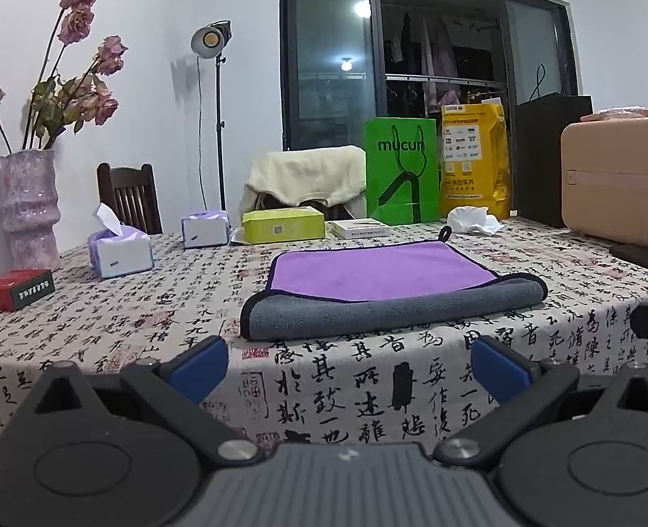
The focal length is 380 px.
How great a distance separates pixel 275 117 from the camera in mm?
2208

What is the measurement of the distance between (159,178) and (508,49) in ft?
8.55

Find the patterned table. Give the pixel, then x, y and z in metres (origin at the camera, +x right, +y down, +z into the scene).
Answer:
(98, 322), at (-0.255, 0.069, 0.373)

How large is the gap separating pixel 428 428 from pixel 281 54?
2422mm

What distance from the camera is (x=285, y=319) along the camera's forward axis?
321 mm

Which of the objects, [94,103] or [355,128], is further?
[355,128]

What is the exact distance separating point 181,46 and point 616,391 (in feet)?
7.89

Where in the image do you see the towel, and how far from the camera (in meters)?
(382, 285), 0.441 meters

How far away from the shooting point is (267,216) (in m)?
0.81

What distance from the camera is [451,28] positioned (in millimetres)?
3328

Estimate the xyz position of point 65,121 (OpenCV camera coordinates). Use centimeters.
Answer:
(-50.9, -26.4, 57.6)

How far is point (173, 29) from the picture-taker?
5.596 ft

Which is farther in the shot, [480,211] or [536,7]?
[536,7]

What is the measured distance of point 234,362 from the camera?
0.29 metres

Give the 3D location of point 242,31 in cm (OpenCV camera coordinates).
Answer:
(-54.2, -145.2, 205.9)

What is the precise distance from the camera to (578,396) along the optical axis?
0.249 ft

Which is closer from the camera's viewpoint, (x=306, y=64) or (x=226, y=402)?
(x=226, y=402)

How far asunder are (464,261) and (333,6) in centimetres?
240.0

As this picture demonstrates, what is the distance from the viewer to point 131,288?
0.50 meters
